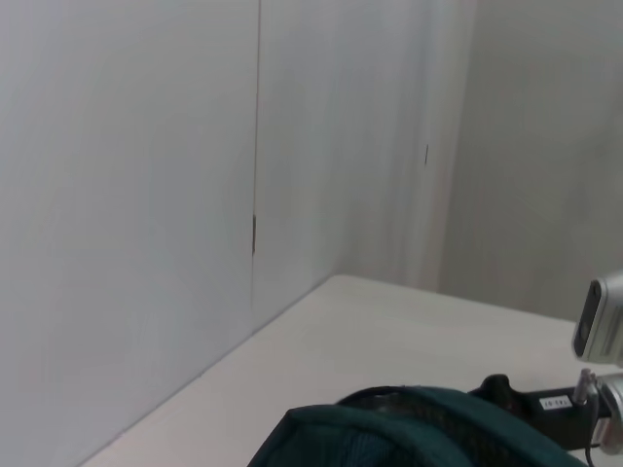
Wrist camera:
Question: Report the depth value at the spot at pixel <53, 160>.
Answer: 39.1 cm.

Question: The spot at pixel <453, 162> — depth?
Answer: 162.7 cm.

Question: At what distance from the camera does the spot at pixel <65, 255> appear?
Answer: 41.6 cm.

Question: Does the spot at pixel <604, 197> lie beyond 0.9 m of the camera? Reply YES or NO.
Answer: YES.

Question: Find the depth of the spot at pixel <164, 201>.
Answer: 50.4 cm.

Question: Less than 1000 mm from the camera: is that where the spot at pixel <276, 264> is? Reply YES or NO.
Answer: YES.

